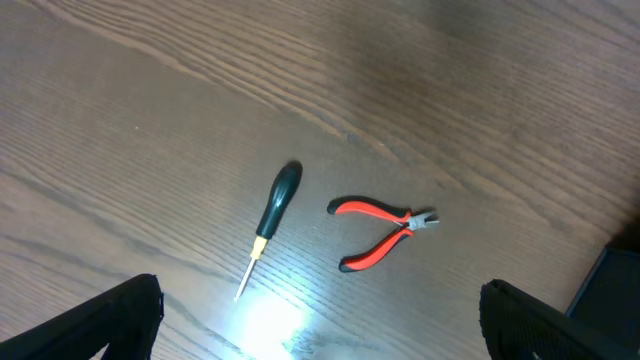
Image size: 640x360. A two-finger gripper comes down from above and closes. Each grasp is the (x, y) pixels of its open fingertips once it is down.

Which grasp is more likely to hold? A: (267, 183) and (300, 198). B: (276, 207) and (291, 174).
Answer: A

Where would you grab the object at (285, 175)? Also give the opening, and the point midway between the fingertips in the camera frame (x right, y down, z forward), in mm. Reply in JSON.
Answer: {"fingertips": [[257, 204], [291, 222]], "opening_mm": 41, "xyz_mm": [-50, 34, 339]}

